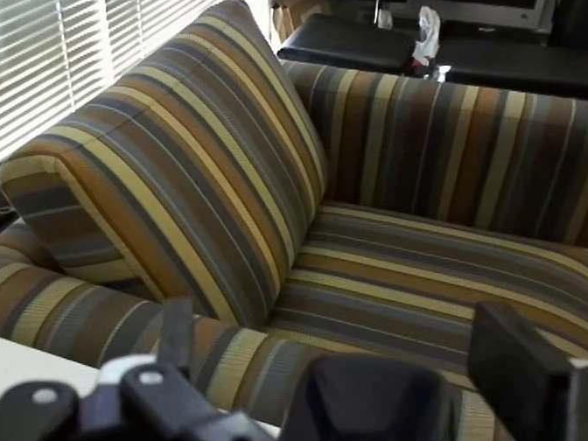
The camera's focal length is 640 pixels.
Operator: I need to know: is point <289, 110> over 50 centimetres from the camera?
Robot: yes
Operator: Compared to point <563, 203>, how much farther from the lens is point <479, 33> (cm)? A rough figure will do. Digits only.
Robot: 167
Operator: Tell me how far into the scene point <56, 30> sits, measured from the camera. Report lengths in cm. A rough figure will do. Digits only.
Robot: 134
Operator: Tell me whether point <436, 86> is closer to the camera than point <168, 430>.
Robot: no
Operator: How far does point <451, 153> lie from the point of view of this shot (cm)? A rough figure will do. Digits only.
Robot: 115
